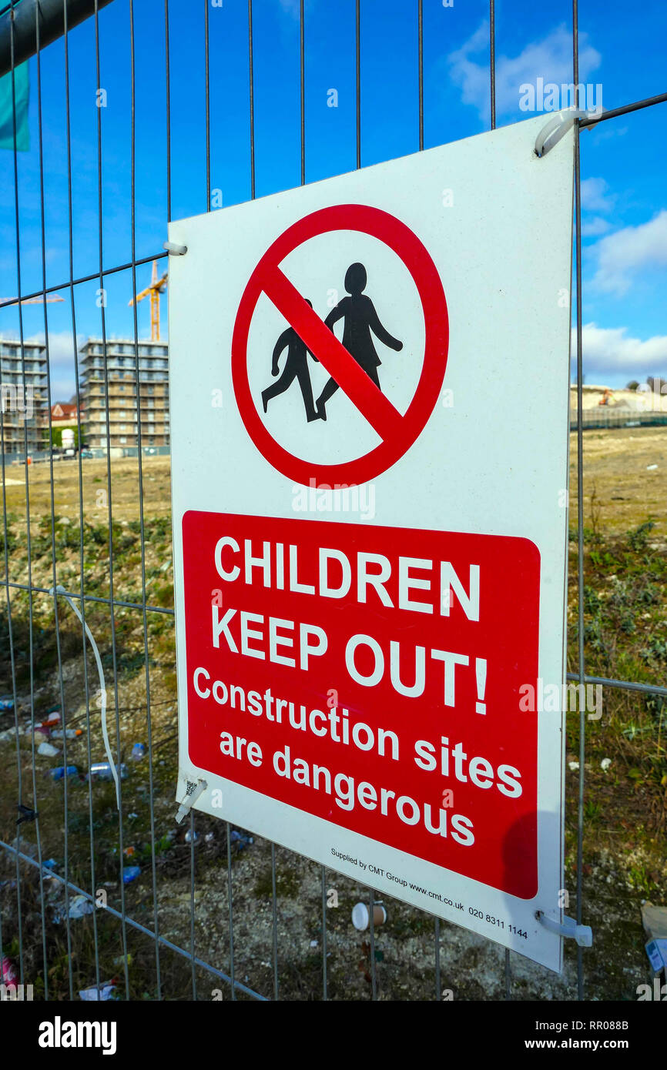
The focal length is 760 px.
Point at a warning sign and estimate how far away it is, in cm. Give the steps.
Position in the image: (381, 527)
Endpoints: (375, 168), (394, 894)
Size in pixels = sqrt((394 - 375)^2 + (894 - 168)^2) = 726 px
Real size ≈ 39.3 cm
Depth = focal length * real size / size in pixels = 760 * 39.3 / 726 = 41.1 cm
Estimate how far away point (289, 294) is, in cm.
44.4
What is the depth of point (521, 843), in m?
0.376
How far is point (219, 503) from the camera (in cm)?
49.3
